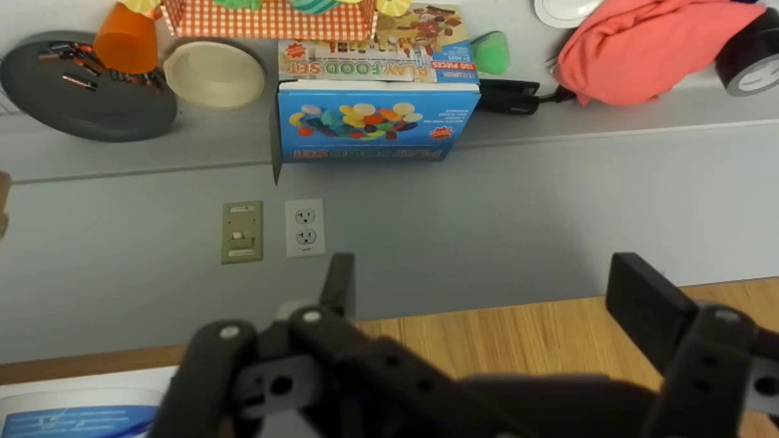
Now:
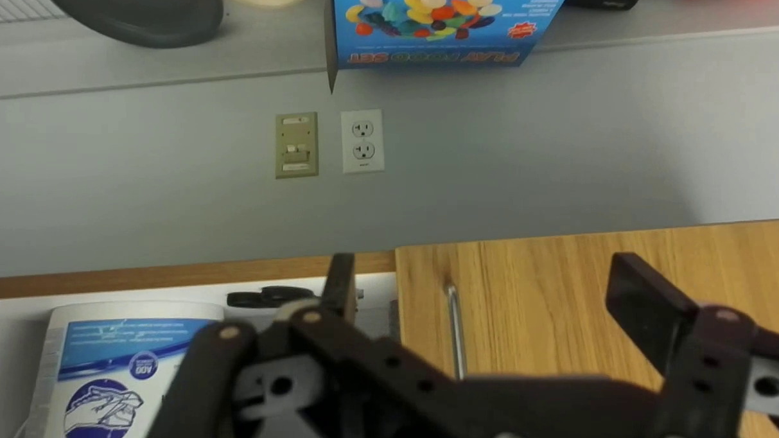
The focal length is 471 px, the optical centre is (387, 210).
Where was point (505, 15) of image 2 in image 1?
[426, 121]
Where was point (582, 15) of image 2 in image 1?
[494, 118]
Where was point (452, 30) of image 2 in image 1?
[382, 132]
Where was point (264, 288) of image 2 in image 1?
hidden
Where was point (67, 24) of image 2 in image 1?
[21, 120]
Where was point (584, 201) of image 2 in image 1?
[506, 278]
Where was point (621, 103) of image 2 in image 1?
[532, 192]
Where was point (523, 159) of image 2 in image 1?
[451, 242]
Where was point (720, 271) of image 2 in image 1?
[591, 336]
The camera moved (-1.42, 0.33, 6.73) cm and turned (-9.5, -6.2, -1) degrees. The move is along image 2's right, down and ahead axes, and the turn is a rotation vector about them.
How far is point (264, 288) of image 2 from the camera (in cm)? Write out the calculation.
Same point in image 1: hidden, so can't triangulate
Estimated depth ≈ 39.4 cm
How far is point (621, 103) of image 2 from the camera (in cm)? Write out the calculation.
Same point in image 1: (532, 192)
Lens distortion: small
Corrected for the turn = (532, 192) rotated by (9.5, 6.2, 1) degrees = (595, 113)
Shift in x = 595 − 621 = -26 px
Pixels from centre = 595 − 387 = 208 px
Depth = (focal length × move right − pixels from centre × move ahead) / shift = (471 × (-1.42) − 208 × 6.73) / (-26) = (-668.82 − 1399.84) / (-26) = -2068.66 / (-26) = 79.6 cm
